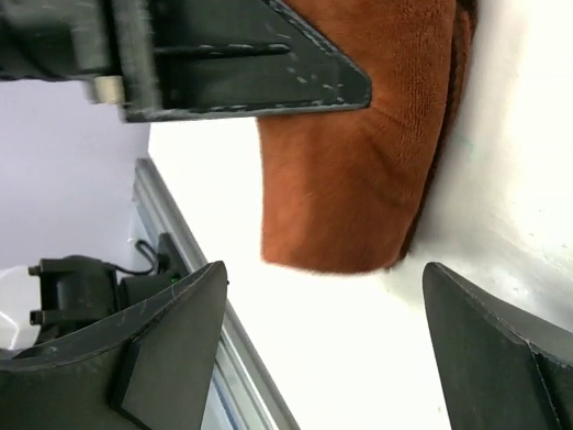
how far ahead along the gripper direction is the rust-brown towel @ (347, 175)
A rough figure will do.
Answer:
Roughly 4 cm ahead of the tips.
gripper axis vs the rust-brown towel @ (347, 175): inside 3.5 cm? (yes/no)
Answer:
Yes
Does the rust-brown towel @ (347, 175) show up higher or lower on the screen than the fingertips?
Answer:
In the image, the rust-brown towel @ (347, 175) appears higher than the fingertips.
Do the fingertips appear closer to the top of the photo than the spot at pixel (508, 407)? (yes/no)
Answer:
Yes.
